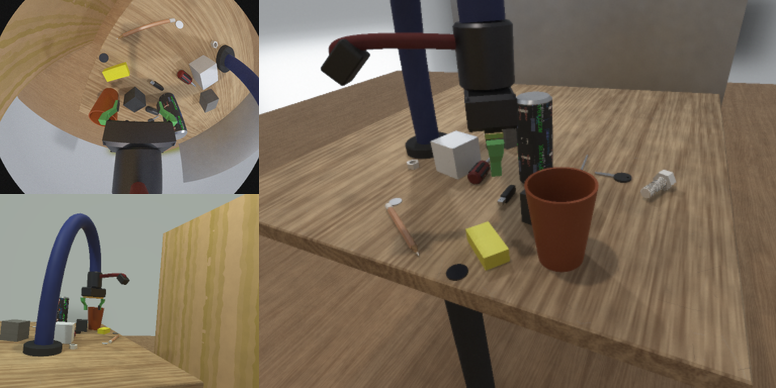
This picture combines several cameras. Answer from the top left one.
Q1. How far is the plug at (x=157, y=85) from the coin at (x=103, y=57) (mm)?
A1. about 153 mm

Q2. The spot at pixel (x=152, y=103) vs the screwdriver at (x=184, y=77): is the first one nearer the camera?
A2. no

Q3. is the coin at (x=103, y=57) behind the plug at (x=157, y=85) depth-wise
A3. no

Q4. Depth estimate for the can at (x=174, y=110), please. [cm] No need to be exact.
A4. about 20 cm

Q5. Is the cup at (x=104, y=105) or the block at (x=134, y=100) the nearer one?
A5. the cup

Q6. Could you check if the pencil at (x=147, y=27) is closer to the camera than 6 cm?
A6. no

